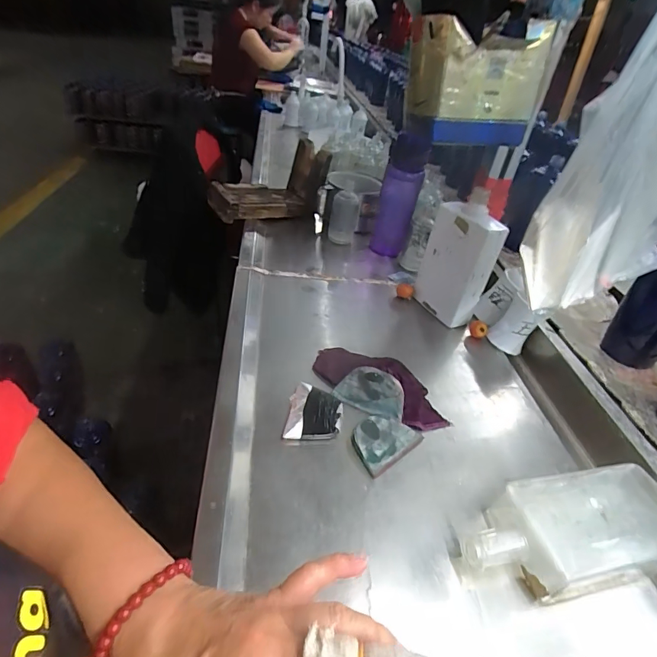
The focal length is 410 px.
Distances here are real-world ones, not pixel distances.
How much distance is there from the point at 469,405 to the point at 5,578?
0.480 metres

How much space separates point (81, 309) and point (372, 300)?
1.488 metres

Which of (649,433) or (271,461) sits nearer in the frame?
(271,461)

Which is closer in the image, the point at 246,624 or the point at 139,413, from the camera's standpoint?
the point at 246,624

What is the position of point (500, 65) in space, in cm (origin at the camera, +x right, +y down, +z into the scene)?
(21.5, -32.9, 51.9)

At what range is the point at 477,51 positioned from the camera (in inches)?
19.81

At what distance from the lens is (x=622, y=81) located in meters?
0.380

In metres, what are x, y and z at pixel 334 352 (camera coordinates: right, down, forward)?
(0.008, 0.033, 0.571)

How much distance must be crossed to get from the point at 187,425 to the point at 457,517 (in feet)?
2.720

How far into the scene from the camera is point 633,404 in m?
0.544

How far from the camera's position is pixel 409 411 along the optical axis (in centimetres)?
49.6

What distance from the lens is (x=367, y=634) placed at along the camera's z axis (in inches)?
8.71

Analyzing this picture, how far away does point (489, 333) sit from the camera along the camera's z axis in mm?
662

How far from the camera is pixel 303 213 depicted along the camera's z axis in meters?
0.919

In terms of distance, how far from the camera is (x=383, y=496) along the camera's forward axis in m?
0.411

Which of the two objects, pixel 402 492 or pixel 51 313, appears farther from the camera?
pixel 51 313

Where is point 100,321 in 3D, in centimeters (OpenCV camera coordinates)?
(-91.6, -3.0, 166.7)

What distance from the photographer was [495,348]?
0.655m

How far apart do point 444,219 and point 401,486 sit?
0.402 m

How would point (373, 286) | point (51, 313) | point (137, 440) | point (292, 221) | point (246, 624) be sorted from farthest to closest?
point (51, 313) → point (137, 440) → point (292, 221) → point (373, 286) → point (246, 624)

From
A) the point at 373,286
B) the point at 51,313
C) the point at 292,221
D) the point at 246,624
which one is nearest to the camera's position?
the point at 246,624

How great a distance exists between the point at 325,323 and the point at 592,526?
40.2cm

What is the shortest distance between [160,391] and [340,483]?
36.74 inches
